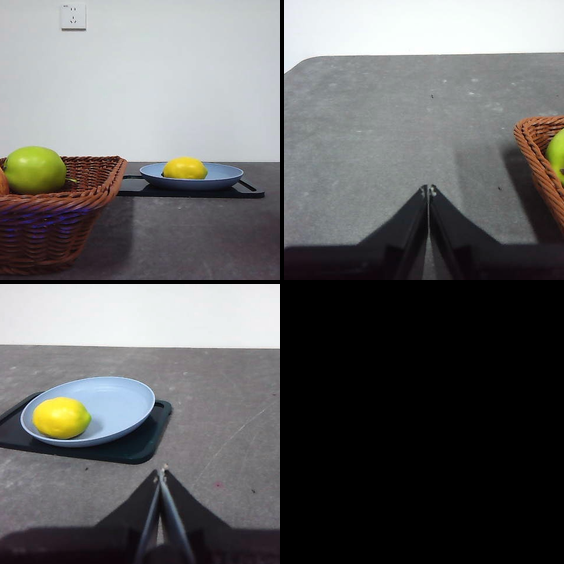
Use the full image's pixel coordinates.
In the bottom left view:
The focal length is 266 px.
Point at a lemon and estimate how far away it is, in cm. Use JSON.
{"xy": [61, 417], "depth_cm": 34.0}
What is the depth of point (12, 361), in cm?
69.3
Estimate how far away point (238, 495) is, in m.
0.28
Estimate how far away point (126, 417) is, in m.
0.41
